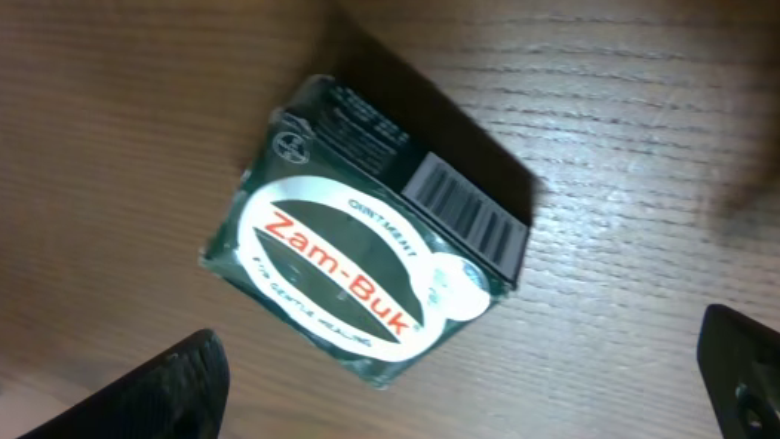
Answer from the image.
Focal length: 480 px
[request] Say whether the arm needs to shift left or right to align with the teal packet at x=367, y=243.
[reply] The teal packet at x=367, y=243 is positioned to the gripper's left.
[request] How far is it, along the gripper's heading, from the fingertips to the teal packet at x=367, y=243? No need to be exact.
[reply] In the gripper's forward direction, the gap from the tips to the teal packet at x=367, y=243 measures 0.02 m.
